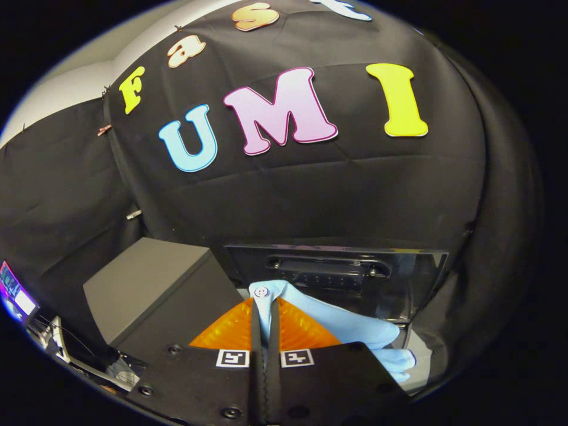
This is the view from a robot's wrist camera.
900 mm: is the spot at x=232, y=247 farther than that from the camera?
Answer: No
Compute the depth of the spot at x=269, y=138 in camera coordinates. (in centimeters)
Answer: 64.7 cm
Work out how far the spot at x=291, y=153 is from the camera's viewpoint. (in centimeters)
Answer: 65.5 cm
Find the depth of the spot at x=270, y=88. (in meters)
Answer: 0.533 m
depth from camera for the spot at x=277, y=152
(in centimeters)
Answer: 67.1 cm
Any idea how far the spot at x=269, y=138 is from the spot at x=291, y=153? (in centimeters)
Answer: 10.6 cm
